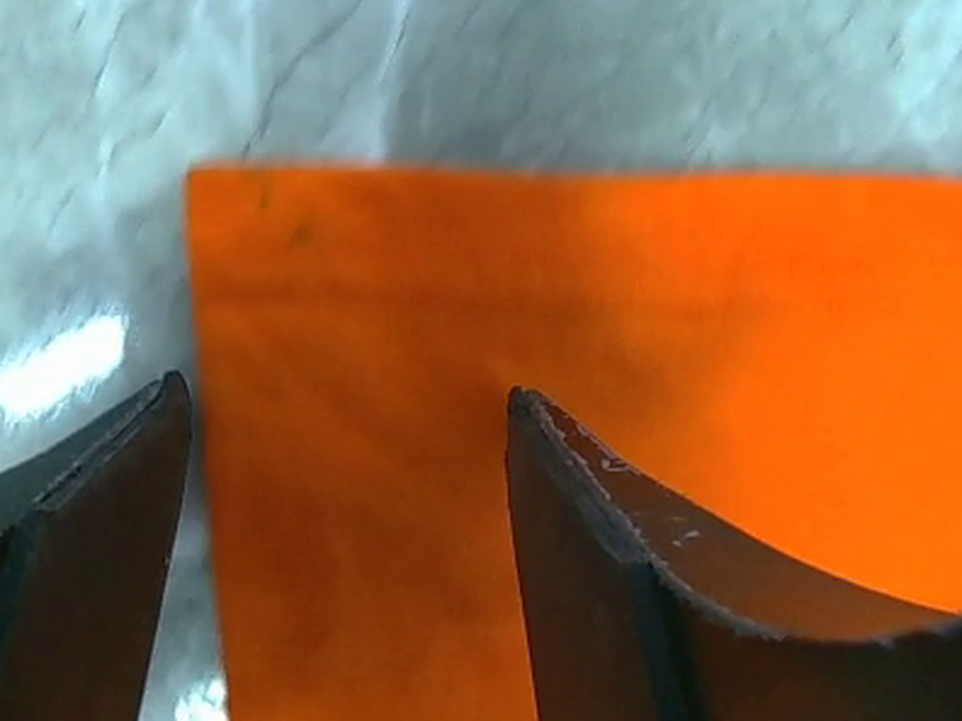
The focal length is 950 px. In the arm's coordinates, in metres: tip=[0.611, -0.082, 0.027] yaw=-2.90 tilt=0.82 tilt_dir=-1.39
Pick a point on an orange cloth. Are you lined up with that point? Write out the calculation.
Orange cloth: pixel (897, 372)
Where the gripper would land, going straight down: (344, 399)
Offset right in the image ≈ 0.094 m
Offset up in the image ≈ 0.005 m
Image right, in the arm's axes = (cos(yaw), sin(yaw)) = (cos(-2.90), sin(-2.90)) = (-0.971, -0.239)
Image up, in the arm's axes = (-sin(yaw), cos(yaw)) = (0.239, -0.971)
Move = offset right × image right + offset up × image up = 0.094 × (-0.971, -0.239) + 0.005 × (0.239, -0.971) = (-0.090, -0.027) m
Target = tip + move = (0.611, -0.082) + (-0.090, -0.027) = (0.521, -0.109) m
Length of the move = √((-0.090)² + (-0.027)²) = 0.094 m
Lined up (within 0.02 m)? 0.094 ≥ 0.02, so no
